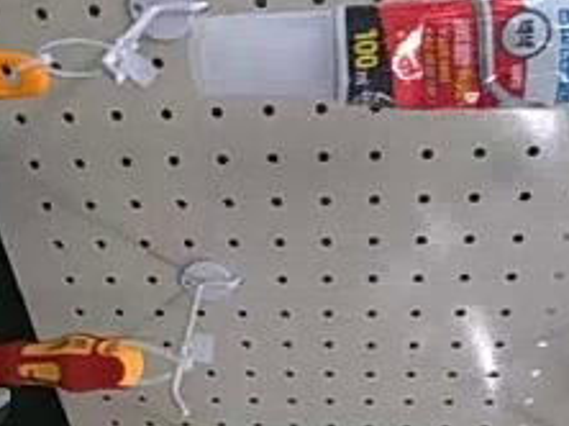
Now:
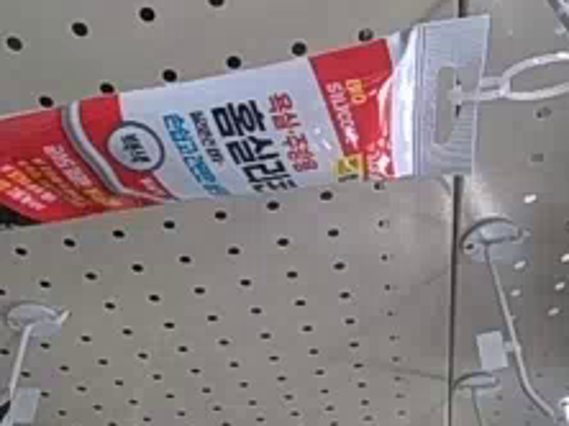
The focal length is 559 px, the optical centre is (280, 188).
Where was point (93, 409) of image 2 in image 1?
[211, 401]
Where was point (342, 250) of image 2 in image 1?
[521, 260]
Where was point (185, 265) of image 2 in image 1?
[372, 250]
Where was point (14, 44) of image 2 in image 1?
out of view
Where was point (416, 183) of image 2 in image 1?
out of view
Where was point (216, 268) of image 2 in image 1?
[397, 256]
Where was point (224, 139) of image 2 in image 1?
out of view
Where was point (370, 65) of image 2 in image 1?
out of view
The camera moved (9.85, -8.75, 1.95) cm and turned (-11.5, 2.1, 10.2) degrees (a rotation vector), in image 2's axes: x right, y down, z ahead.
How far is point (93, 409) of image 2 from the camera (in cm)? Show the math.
Same point in image 1: (211, 401)
Lens distortion: small
Corrected for the turn = (211, 401) rotated by (11.5, -2.1, -10.2) degrees = (222, 291)
Parallax in x = 222 - 93 = 129 px
Pixels from centre = 222 - 280 = -58 px
Depth = (focal length · move right - pixels from centre · move ahead) / parallax = (559 · 9.85 - (-58) · 1.95) / 129 = (5506.15 - (-113.1)) / 129 = 5619.25 / 129 = 43.6 cm
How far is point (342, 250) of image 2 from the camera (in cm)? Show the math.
Same point in image 1: (521, 260)
Lens distortion: small
Corrected for the turn = (521, 260) rotated by (11.5, -2.1, -10.2) degrees = (496, 106)
Parallax in x = 496 - 342 = 154 px
Pixels from centre = 496 - 280 = 216 px
Depth = (focal length · move right - pixels from centre · move ahead) / parallax = (559 · 9.85 - 216 · 1.95) / 154 = (5506.15 - 421.2) / 154 = 5084.95 / 154 = 33.0 cm
